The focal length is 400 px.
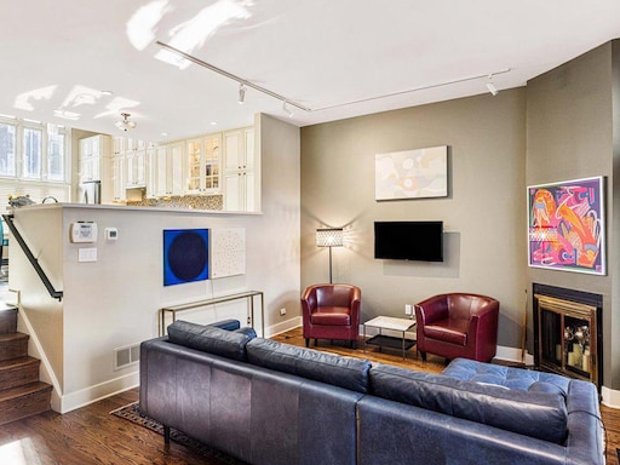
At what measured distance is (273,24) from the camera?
3051 mm

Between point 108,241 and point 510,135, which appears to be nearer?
point 108,241

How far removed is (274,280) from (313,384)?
376 centimetres

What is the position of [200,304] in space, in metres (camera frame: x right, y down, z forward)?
(-1.26, 0.83, 4.46)

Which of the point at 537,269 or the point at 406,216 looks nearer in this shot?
the point at 537,269

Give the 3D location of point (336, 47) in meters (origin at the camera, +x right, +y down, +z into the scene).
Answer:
(0.22, -1.62, 3.50)

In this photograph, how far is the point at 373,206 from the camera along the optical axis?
5.67 metres

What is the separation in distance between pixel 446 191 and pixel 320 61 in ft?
7.80

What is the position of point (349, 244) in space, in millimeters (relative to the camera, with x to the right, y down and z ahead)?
(568, 170, 5879)

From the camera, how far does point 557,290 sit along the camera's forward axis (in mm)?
4104

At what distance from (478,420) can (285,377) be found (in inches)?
37.8

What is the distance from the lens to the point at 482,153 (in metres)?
4.92

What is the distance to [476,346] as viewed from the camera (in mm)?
4196

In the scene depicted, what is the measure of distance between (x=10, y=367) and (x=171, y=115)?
361cm

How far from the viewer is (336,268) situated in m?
6.00

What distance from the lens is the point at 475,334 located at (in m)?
4.21

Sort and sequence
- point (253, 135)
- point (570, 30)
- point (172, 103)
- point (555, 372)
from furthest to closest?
point (253, 135), point (172, 103), point (555, 372), point (570, 30)

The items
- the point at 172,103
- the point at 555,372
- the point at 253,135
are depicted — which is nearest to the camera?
the point at 555,372

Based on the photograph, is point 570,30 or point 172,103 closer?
point 570,30

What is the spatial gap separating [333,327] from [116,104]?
3.96 metres

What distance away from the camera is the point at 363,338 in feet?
18.2

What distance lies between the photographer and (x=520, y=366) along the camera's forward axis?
456 centimetres

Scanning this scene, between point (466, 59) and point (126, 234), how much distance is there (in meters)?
3.69
